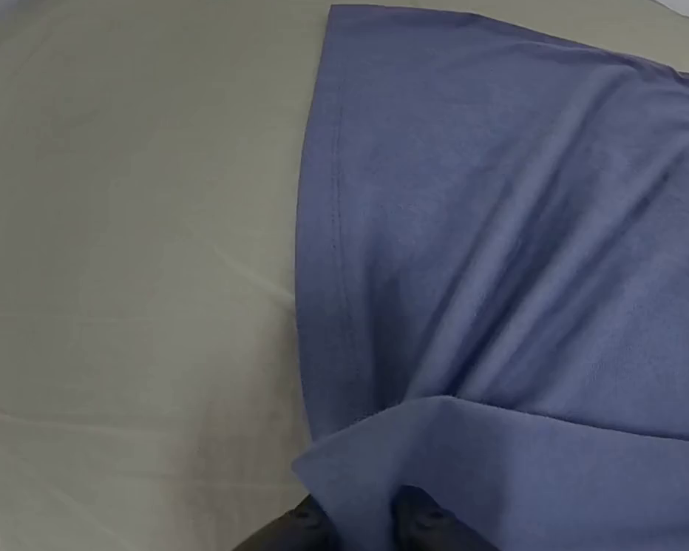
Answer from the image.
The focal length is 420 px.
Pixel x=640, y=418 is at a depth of 0.134 m.
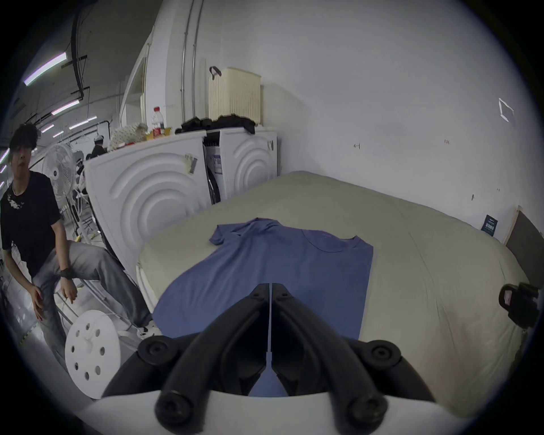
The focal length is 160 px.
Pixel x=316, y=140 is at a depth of 1.083 m.
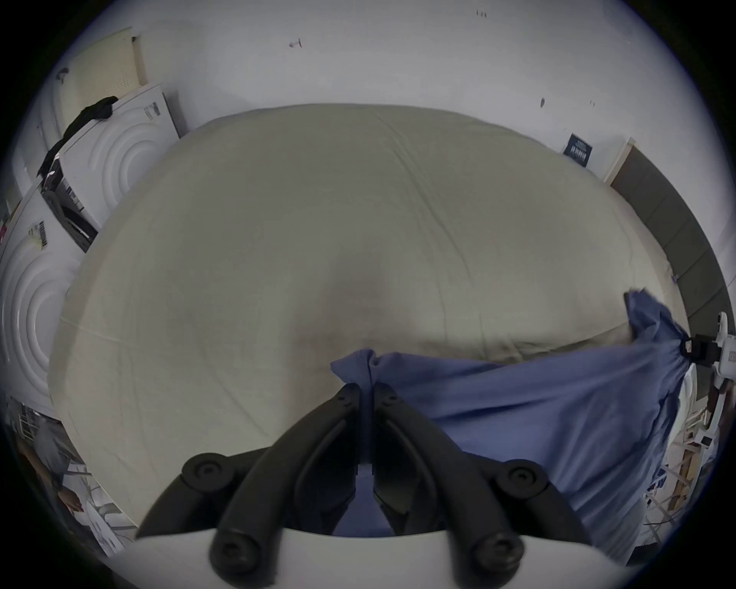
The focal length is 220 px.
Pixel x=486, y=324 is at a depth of 0.177 m.
